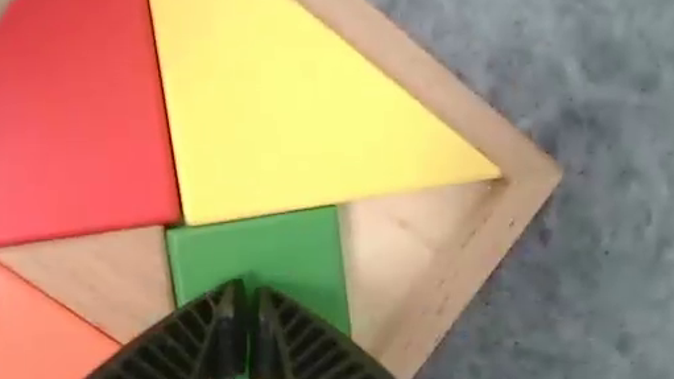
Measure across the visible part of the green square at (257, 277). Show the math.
Physical span ≈ 3.5 cm
Endpoints: (174, 286), (343, 269)
Apparent span = sqrt((343 - 174)^2 + (286 - 269)^2) = 170 px
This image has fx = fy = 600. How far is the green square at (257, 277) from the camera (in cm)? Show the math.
Depth = focal length * physical span / apparent span = 600 * 3.5 / 170 = 12.4 cm
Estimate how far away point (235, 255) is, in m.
0.122
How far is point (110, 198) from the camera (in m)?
0.120
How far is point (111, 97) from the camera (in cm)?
11.9
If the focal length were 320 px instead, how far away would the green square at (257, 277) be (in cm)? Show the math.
Depth = focal length * physical span / apparent span = 320 * 3.5 / 170 = 6.6 cm
